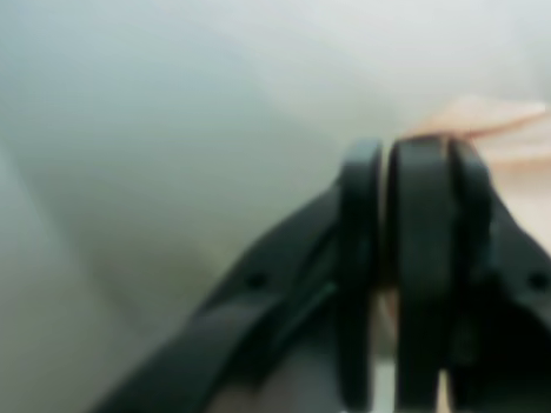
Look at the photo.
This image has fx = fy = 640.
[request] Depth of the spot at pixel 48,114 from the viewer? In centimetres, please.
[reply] 65.7 cm
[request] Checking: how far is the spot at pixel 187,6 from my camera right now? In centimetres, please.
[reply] 55.3 cm
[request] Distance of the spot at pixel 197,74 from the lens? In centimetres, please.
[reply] 58.7 cm
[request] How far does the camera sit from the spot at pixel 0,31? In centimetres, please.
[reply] 61.9 cm
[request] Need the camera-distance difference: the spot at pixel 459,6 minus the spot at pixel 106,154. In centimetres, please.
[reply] -18.6 cm
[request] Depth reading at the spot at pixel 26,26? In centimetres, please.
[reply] 60.7 cm
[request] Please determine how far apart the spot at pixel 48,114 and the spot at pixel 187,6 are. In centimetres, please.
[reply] 19.0 cm
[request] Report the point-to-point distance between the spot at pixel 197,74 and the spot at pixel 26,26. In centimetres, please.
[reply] 15.0 cm
